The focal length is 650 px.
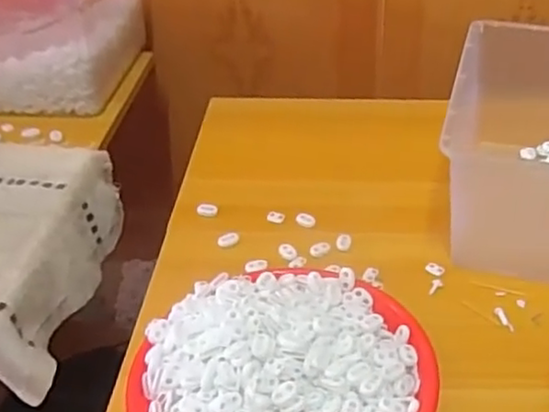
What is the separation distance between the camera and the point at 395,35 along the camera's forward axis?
1.032 metres

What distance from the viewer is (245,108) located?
87.5cm

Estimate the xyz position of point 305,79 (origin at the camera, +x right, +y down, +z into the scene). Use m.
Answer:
(0.055, -0.202, 1.092)

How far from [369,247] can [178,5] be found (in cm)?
57.5

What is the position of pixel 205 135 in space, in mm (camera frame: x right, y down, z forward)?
(-81, -83, 827)

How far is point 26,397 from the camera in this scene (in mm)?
620

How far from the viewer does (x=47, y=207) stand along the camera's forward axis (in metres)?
0.724

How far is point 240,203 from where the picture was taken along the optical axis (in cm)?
73.2

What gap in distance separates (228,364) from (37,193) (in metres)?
0.356

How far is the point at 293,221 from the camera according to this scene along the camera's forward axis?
0.697m

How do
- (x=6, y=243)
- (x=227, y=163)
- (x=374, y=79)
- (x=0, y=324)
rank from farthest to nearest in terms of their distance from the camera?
(x=374, y=79) → (x=227, y=163) → (x=6, y=243) → (x=0, y=324)

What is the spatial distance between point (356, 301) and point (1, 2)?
0.628 meters

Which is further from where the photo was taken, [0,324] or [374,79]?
[374,79]

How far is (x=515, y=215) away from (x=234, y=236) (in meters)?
0.308

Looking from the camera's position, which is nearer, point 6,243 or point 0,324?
point 0,324

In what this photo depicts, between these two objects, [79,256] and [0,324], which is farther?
[79,256]

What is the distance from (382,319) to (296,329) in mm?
75

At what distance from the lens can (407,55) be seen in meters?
1.049

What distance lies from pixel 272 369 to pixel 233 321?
5.2 centimetres

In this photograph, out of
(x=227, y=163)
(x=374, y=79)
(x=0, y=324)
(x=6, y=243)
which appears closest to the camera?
(x=0, y=324)

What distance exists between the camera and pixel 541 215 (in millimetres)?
686

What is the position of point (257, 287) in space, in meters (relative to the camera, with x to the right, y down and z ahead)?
(-0.014, 0.072, 0.564)

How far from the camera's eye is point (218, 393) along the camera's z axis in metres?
0.484
